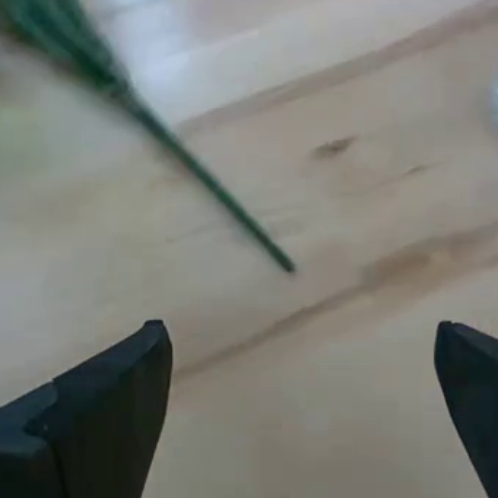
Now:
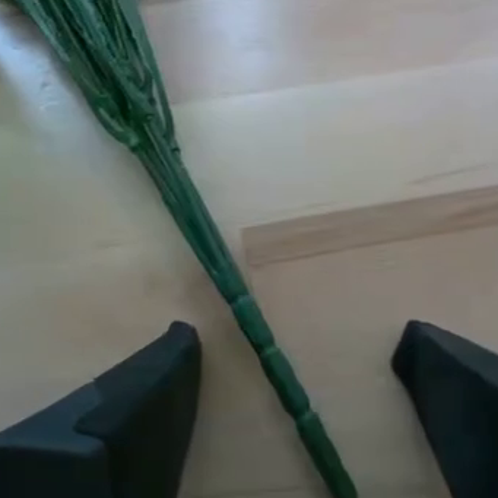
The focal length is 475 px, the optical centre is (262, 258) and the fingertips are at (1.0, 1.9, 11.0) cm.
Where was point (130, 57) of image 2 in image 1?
[99, 50]
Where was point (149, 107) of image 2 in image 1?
[114, 73]
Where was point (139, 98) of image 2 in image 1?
[108, 69]
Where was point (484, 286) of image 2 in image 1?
[296, 125]
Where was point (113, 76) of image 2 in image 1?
[91, 61]
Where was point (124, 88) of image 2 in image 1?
[99, 65]
